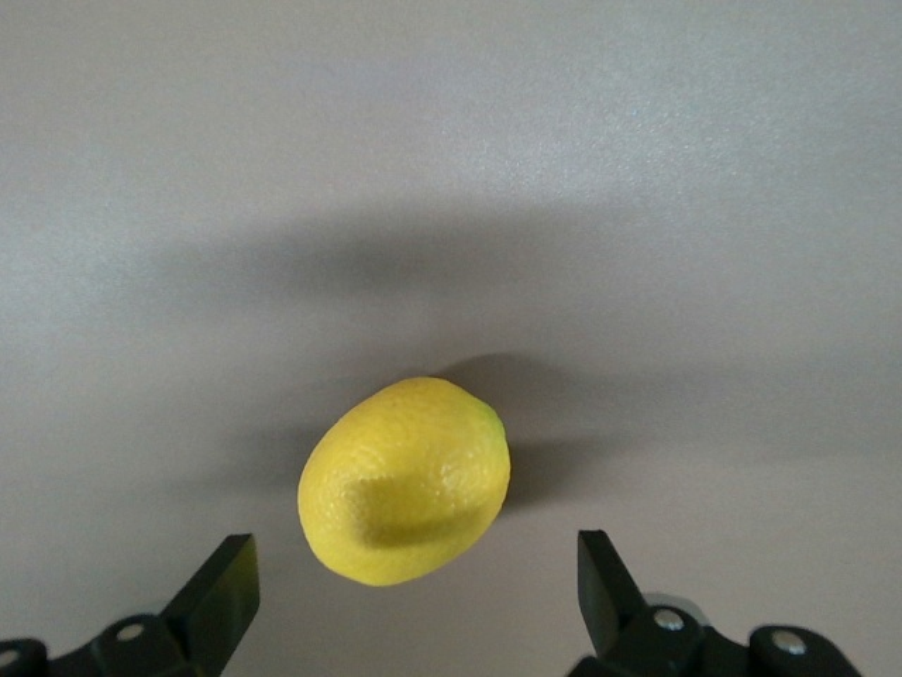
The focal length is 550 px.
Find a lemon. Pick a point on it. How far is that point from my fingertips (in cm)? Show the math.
Where the fingertips would meet: pixel (418, 539), depth ≈ 16.4 cm
Lemon: pixel (402, 487), depth ≈ 16.9 cm
Ahead = object depth − fingertip depth = 16.9 − 16.4 = 0.5 cm
Right of the fingertips ≈ -0.5 cm
Down from the fingertips ≈ -1.4 cm
Straight-line distance = √(ahead² + right² + down²) = √(0.5² + (-0.5)² + (-1.4)²) = 1.6 cm
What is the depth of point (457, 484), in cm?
17.1
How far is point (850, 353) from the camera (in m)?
0.201
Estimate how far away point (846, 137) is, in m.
0.184
